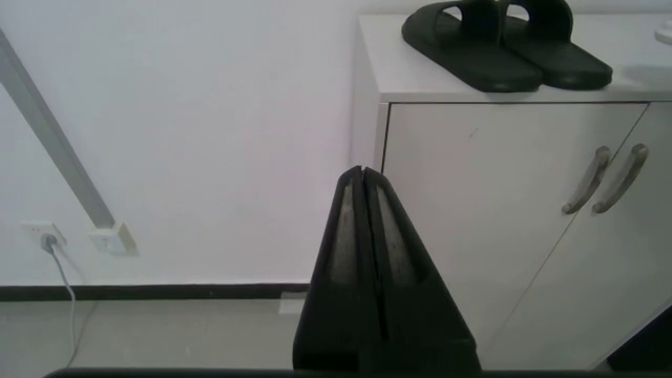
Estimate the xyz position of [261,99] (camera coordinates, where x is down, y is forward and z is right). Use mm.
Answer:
(-187, 672, -140)

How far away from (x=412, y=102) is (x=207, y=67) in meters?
0.451

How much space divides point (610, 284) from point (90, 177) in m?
1.085

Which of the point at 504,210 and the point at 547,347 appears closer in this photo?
the point at 504,210

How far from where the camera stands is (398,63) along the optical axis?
1.283 feet

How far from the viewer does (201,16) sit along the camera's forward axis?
1.914 feet

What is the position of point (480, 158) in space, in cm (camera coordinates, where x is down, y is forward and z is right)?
(-4.2, 39.3, 17.1)

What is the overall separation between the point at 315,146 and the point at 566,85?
0.482m

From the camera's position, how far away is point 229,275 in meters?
1.022

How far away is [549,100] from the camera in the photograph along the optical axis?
1.152 feet

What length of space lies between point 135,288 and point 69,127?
1.778ft

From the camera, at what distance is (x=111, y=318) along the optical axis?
1032mm

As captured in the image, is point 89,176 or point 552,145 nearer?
point 552,145

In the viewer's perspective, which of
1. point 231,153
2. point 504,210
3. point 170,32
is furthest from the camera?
point 231,153

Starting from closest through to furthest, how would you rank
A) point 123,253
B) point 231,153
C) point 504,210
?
point 504,210
point 231,153
point 123,253

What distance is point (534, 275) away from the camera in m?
0.563

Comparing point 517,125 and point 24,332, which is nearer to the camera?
point 517,125

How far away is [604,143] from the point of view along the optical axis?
393 millimetres

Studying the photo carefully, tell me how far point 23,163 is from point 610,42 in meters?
1.114

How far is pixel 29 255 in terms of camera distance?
93.9 cm

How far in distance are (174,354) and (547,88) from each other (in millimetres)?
1083

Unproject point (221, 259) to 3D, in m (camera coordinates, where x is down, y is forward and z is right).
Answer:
(0.189, 0.975, -0.321)

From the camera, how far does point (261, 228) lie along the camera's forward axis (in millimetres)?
898
